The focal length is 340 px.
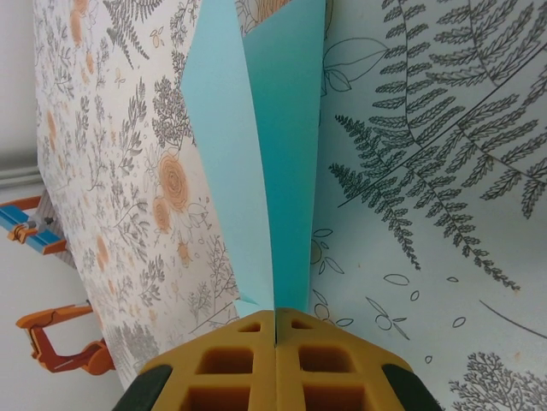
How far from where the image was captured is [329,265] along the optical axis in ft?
0.48

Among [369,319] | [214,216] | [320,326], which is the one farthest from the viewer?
[214,216]

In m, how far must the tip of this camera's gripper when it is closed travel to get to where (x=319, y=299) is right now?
0.07

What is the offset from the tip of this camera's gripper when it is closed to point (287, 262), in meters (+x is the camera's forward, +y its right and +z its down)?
(0.033, 0.004, -0.013)

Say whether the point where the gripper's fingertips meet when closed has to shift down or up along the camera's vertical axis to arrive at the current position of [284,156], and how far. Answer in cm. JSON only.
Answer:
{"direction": "up", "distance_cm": 5.1}

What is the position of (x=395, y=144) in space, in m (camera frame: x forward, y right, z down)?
(0.111, 0.040, -0.020)

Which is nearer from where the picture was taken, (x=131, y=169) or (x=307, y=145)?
(x=307, y=145)

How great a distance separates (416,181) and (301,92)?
0.05 meters

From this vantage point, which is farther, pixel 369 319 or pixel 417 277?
pixel 369 319

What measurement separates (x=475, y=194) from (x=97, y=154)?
0.36m

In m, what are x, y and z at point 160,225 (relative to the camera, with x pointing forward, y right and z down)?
(0.275, -0.093, 0.017)

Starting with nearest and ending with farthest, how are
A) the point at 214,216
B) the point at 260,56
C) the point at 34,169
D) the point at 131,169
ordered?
the point at 260,56 < the point at 214,216 < the point at 131,169 < the point at 34,169

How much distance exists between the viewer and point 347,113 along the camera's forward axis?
122 mm

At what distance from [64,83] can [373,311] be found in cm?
41.5

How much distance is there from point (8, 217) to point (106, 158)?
49.9 cm

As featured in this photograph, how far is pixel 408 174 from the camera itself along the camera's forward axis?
0.362 ft

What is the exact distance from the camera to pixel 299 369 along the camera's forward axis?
0.06m

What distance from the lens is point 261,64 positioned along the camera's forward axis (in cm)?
11.2

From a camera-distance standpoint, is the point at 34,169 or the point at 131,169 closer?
the point at 131,169

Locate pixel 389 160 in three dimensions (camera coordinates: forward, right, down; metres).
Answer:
(0.114, 0.039, -0.015)

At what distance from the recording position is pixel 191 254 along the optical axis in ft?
0.81

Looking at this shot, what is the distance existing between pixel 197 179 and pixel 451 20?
158 millimetres

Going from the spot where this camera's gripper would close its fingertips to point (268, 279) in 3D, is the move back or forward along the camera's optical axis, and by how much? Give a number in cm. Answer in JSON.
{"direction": "forward", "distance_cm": 3.1}

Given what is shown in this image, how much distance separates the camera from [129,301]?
1.326 feet

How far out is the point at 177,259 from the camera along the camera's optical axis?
0.27 meters

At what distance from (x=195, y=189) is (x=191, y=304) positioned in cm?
10.2

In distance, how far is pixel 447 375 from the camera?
117 mm
